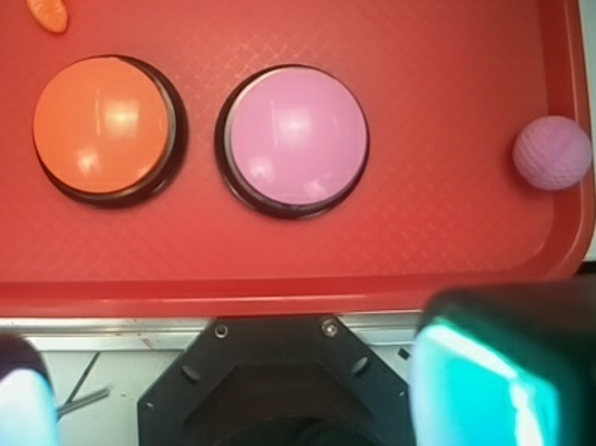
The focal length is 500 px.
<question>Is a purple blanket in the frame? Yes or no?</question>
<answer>No</answer>
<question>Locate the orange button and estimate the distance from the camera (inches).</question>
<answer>(x=102, y=130), 9.7 inches</answer>
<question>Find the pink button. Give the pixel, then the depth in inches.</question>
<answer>(x=293, y=140), 10.3 inches</answer>
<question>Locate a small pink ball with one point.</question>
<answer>(x=550, y=154)</answer>
